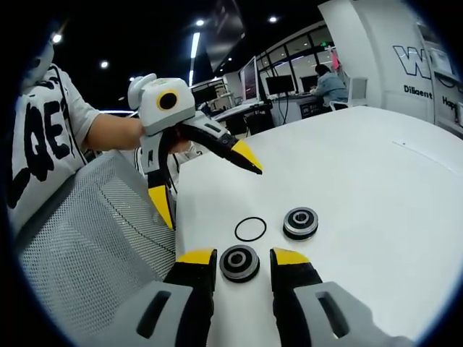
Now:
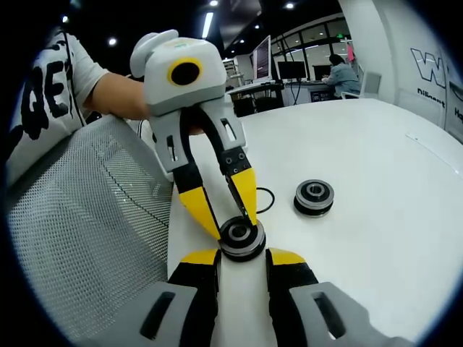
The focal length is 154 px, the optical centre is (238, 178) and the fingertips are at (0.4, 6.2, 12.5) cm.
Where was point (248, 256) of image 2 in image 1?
[246, 278]
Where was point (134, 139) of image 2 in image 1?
[134, 173]
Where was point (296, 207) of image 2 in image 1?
[285, 234]
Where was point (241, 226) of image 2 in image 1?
[238, 254]
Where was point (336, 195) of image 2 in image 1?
[320, 218]
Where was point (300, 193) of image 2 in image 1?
[287, 222]
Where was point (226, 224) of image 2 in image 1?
[225, 253]
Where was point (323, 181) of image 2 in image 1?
[308, 208]
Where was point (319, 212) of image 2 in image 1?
[306, 236]
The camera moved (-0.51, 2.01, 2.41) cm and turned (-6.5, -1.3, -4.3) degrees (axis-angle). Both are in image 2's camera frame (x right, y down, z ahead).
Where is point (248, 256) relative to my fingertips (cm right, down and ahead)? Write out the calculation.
Same point in image 1: (246, 278)
Lens distortion: too large to triangulate
Depth by eye ~ 11.7 cm
Right of the camera ~ 0.8 cm
Down from the camera ~ 6.6 cm
Offset = (right, down, depth) - fingertips = (0.8, 6.6, 11.7) - (0.4, 6.2, 12.5) = (0.4, 0.4, -0.8) cm
Would the fingertips close on that exact spot? yes
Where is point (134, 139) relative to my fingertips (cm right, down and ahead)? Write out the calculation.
Same point in image 1: (134, 173)
Lens distortion: too large to triangulate
Depth by eye ~ 23.0 cm
Right of the camera ~ -19.4 cm
Down from the camera ~ -7.1 cm
Offset = (right, down, depth) - fingertips = (-19.4, -7.1, 23.0) - (0.4, 6.2, 12.5) = (-19.8, -13.3, 10.5) cm
Would the fingertips close on that exact spot? no
